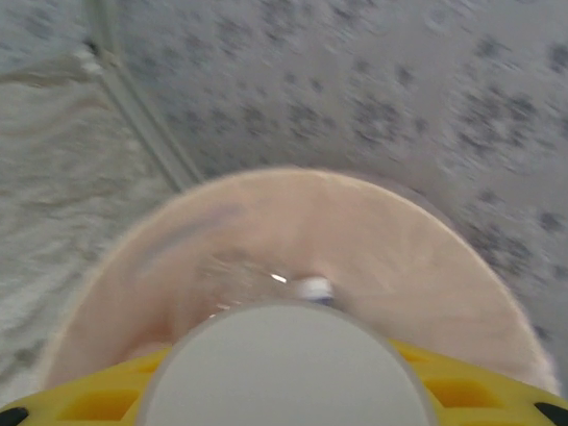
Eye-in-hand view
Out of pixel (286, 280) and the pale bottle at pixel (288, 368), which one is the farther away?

pixel (286, 280)

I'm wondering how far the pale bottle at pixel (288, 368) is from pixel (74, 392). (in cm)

3.8 centimetres

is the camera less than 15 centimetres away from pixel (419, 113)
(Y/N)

N

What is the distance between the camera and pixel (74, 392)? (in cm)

6.7 centimetres

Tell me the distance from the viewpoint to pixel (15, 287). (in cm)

45.8 centimetres

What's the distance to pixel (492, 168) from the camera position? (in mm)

232 millimetres

